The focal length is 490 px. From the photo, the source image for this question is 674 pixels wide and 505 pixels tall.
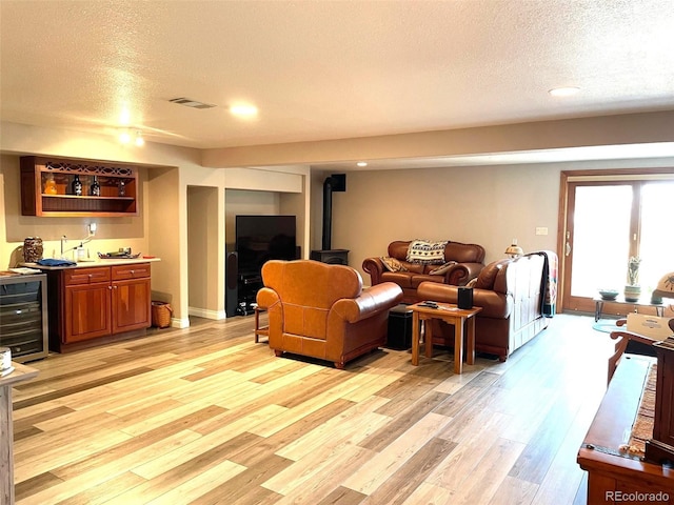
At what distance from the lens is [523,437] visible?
3303mm

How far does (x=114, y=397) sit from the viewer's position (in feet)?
12.9

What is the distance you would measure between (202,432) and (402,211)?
21.1 ft

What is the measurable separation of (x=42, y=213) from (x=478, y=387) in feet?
15.3

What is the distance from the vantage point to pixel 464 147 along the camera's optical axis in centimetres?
459

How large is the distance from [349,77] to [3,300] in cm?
387

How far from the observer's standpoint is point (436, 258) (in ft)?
26.9

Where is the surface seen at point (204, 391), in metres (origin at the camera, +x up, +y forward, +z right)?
(-1.16, 4.08, -1.09)

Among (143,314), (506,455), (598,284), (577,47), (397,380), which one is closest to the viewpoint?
(577,47)

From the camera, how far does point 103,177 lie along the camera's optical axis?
577cm

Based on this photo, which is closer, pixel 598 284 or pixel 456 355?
pixel 456 355

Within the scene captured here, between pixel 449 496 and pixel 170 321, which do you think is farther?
pixel 170 321

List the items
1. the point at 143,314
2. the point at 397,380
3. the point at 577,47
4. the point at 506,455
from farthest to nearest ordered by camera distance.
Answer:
the point at 143,314 > the point at 397,380 > the point at 506,455 > the point at 577,47

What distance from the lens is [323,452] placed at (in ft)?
10.0

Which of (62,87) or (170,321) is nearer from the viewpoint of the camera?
(62,87)

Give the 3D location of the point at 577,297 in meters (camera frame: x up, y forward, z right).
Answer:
(-0.69, 7.59, 3.71)

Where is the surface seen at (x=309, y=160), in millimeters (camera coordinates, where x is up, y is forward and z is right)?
(1032, 5520, -313)

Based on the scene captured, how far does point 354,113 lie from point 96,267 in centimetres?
334

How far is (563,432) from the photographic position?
11.0 ft

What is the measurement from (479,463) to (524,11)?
95.9 inches

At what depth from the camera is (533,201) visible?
25.6 ft

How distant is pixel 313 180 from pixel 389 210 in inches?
63.4

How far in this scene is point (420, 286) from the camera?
17.6 feet
